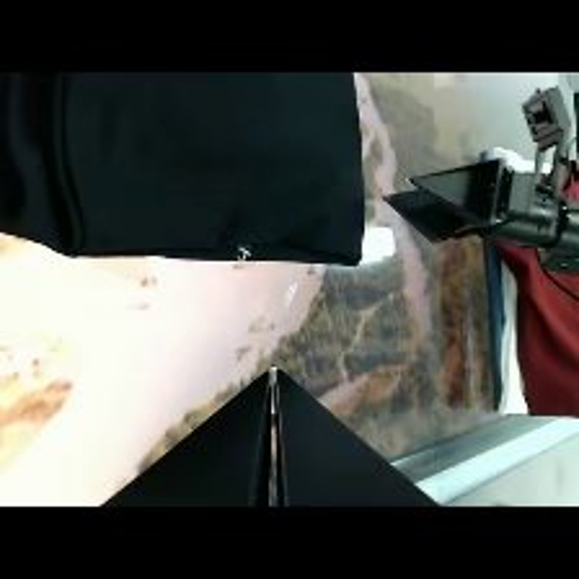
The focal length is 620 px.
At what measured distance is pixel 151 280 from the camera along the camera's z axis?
46.7 centimetres

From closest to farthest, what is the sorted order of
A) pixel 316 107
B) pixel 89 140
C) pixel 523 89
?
pixel 89 140 → pixel 316 107 → pixel 523 89

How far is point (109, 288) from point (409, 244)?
40.6 centimetres

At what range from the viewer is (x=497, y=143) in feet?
3.00

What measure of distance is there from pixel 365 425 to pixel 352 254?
0.18m

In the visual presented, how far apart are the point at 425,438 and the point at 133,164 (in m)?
0.50

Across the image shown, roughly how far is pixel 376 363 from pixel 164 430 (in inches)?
11.20

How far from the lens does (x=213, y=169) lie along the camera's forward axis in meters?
0.48

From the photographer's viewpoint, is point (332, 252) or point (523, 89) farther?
point (523, 89)

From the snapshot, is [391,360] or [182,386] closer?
[182,386]

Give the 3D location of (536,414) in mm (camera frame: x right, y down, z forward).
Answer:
(372, 162, 866)

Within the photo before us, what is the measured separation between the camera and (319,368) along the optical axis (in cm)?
60.4

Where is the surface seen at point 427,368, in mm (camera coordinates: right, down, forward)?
(191, 84, 750)

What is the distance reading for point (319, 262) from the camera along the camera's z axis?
59.2 centimetres

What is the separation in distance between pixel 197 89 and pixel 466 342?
1.697 ft

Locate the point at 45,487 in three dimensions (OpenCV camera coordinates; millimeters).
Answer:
(-145, 121, 399)

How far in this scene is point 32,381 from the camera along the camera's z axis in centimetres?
39.7

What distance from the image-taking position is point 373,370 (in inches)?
26.40

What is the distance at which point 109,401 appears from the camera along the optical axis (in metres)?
0.44

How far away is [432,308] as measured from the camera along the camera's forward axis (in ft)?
2.50

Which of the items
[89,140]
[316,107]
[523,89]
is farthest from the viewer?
[523,89]

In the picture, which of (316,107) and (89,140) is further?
(316,107)

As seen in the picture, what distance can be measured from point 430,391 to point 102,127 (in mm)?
512
